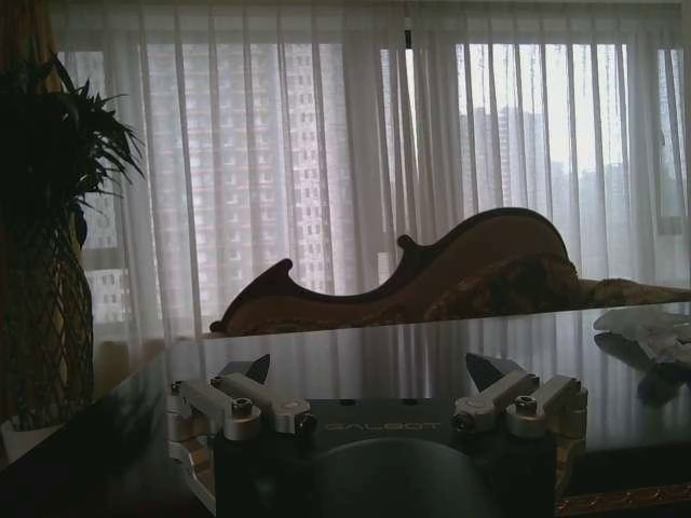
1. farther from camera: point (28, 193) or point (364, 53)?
Point (364, 53)
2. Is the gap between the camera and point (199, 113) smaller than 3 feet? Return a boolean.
False
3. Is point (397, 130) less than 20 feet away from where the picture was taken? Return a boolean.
True
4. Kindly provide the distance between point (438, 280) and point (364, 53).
4.8 feet
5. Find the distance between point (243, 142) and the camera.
7.9 feet
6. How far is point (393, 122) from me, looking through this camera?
8.3 feet
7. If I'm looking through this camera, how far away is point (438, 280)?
6.3 feet
